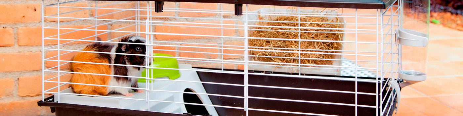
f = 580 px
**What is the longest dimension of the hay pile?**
I make the hay pile about 0.3 meters.

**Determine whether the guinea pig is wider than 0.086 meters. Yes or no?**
Yes

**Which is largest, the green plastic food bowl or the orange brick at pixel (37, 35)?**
I'd go with the orange brick.

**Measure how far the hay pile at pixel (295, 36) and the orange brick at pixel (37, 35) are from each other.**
Around 0.7 meters, point to point.

